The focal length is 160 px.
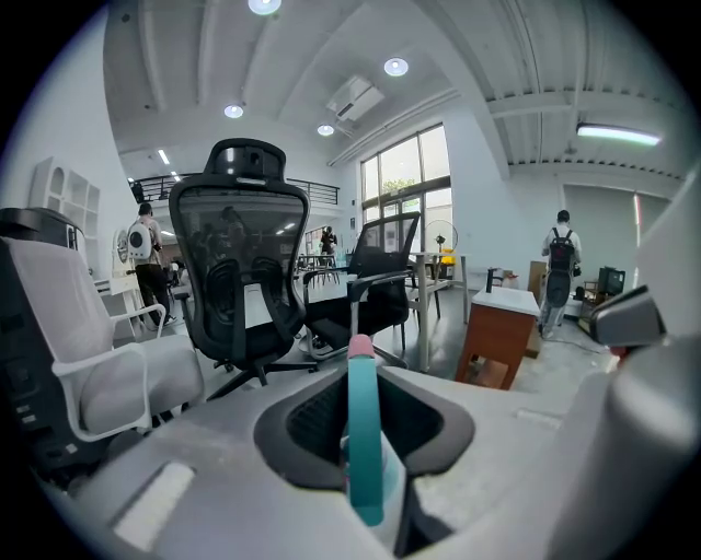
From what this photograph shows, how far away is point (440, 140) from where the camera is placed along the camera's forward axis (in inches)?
116.53

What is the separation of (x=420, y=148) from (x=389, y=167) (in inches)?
42.51

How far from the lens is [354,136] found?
4.270m

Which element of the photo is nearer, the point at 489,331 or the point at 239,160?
the point at 239,160

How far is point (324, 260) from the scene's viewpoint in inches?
159.15

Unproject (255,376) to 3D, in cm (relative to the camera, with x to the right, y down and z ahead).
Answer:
(-52.1, 50.5, 73.3)

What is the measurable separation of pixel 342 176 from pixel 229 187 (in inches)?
241.69

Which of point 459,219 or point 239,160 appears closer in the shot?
point 239,160

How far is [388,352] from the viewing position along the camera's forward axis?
3.619 ft

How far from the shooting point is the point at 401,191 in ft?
13.548

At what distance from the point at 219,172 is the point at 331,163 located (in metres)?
6.192

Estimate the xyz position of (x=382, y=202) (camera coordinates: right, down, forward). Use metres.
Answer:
(0.879, -2.408, 4.675)

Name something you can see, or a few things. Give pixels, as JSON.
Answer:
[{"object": "bottle", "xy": [391, 489]}]

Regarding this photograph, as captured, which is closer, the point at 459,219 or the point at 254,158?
the point at 254,158

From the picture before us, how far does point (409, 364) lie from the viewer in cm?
103.4

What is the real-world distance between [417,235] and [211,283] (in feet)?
14.166

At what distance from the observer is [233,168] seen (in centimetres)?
39.5

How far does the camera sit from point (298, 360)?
1050 mm
